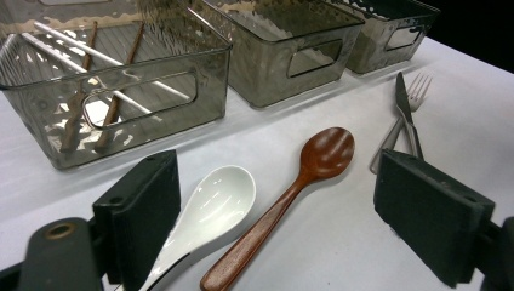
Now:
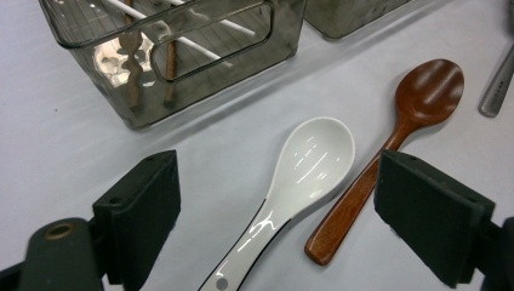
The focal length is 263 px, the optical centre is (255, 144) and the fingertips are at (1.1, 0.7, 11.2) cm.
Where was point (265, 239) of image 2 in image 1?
[160, 273]
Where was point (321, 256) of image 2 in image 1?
[215, 290]
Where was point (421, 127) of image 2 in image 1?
[318, 179]
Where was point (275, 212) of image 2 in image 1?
[176, 248]
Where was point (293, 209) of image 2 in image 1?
[193, 245]
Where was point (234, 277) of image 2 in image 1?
out of view
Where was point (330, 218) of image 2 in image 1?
[229, 255]
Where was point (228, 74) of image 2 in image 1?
[160, 128]
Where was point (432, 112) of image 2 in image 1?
[328, 167]
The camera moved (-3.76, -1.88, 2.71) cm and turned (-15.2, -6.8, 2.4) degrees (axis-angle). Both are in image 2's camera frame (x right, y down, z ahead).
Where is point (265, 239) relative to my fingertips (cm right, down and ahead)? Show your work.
Same point in image 1: (160, 273)
Lens distortion: small
Corrected for the turn = (160, 273) rotated by (15.2, 6.8, -2.4) degrees = (204, 195)
Parallax in x = 204 - 265 = -61 px
Pixels from centre = 204 - 255 = -51 px
Depth = (focal length × move right - pixels from centre × move ahead) / parallax = (263 × (-3.76) - (-51) × 2.71) / (-61) = (-988.88 - (-138.21)) / (-61) = -850.67 / (-61) = 13.9 cm
Right of the camera = (x - centre x) × depth / focal length = (265 - 255) × 13.9 / 263 = 0.5 cm
Down from the camera = (y - centre y) × depth / focal length = (239 - 144) × 13.9 / 263 = 5.0 cm
From the fingertips = (right, down, depth) - fingertips = (0.5, 5.0, 13.9) - (1.1, 0.7, 11.2) = (-0.6, 4.3, 2.7) cm
Between the fingers? no
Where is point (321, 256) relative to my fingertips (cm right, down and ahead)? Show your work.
Same point in image 1: (215, 290)
Lens distortion: small
Corrected for the turn = (215, 290) rotated by (15.2, 6.8, -2.4) degrees = (253, 209)
Parallax in x = 253 - 321 = -68 px
Pixels from centre = 253 - 255 = -2 px
Depth = (focal length × move right - pixels from centre × move ahead) / parallax = (263 × (-3.76) - (-2) × 2.71) / (-68) = (-988.88 - (-5.42)) / (-68) = -983.46 / (-68) = 14.5 cm
Right of the camera = (x - centre x) × depth / focal length = (321 - 255) × 14.5 / 263 = 3.6 cm
Down from the camera = (y - centre y) × depth / focal length = (256 - 144) × 14.5 / 263 = 6.2 cm
From the fingertips = (right, down, depth) - fingertips = (3.6, 6.2, 14.5) - (1.1, 0.7, 11.2) = (2.5, 5.5, 3.3) cm
Between the fingers? no
